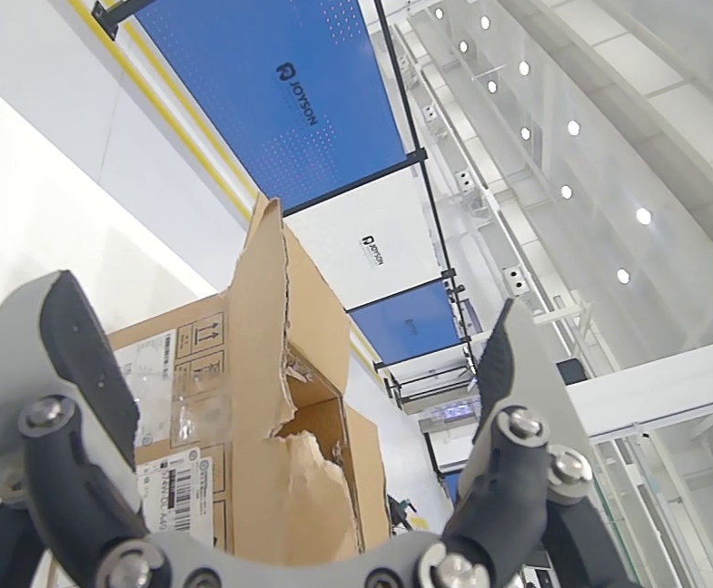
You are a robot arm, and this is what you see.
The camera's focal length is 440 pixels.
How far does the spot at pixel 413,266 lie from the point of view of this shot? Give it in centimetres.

Roughly 372.6 cm

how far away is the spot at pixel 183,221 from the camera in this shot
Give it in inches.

Roughly 75.9 in

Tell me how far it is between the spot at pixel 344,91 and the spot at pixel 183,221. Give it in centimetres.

Roughly 111.0 cm

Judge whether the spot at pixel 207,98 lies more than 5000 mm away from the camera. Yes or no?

No

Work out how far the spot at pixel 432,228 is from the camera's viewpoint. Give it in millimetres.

Roughly 3381 mm

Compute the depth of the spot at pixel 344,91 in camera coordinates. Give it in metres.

Roughly 2.293 m

